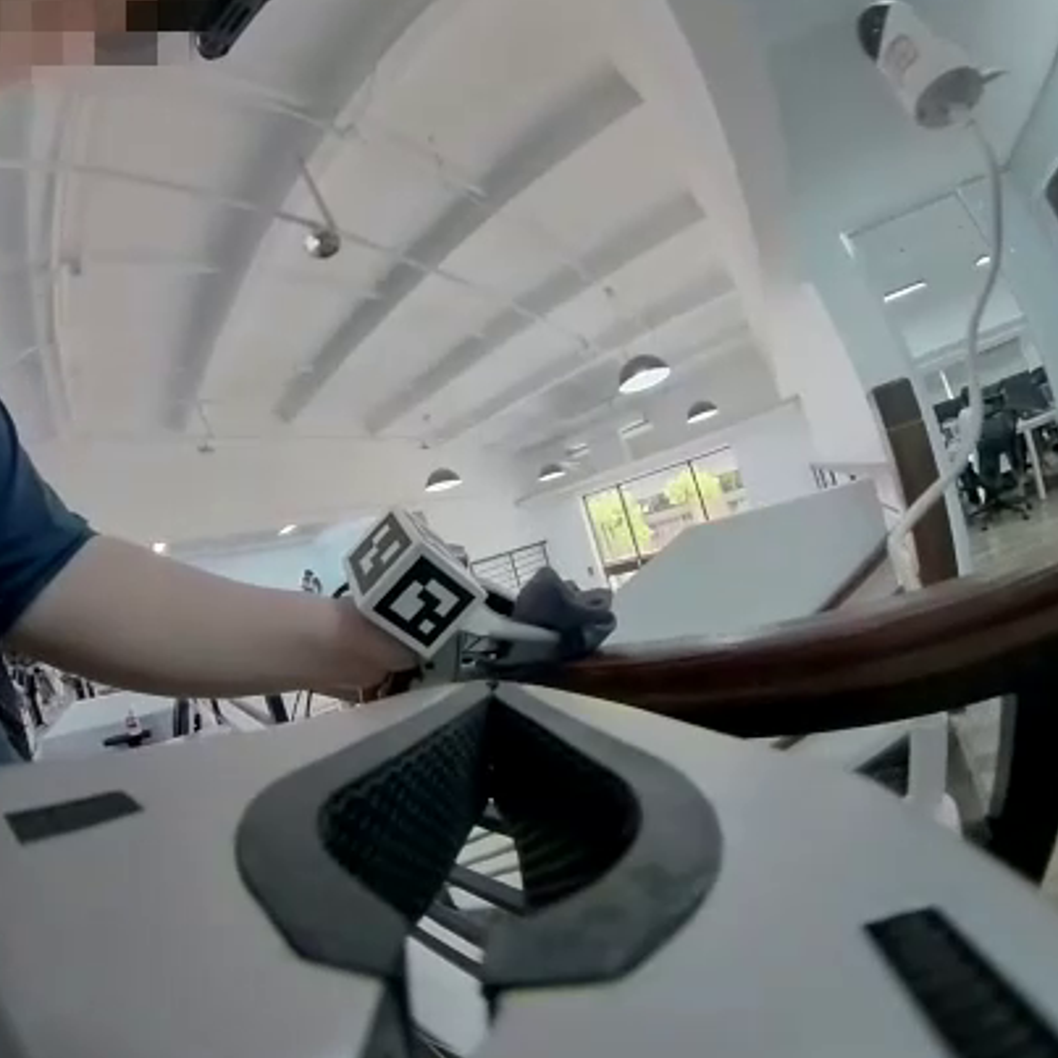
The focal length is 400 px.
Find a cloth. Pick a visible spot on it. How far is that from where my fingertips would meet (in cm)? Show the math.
Where the fingertips would meet: at (479, 682), depth ≈ 10.7 cm
Cloth: at (550, 605), depth ≈ 34.7 cm
Forward = object depth - fingertip depth = 34.7 - 10.7 = 24.0 cm
Right of the fingertips ≈ 4.8 cm
Down from the fingertips ≈ 4.5 cm
Straight-line distance = sqrt(forward^2 + right^2 + down^2) = sqrt(24.0^2 + 4.8^2 + 4.5^2) = 24.9 cm
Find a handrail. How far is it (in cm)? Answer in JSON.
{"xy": [807, 678], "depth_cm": 21.3}
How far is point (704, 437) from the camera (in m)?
6.096
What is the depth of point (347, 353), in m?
3.991
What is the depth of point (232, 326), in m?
2.834
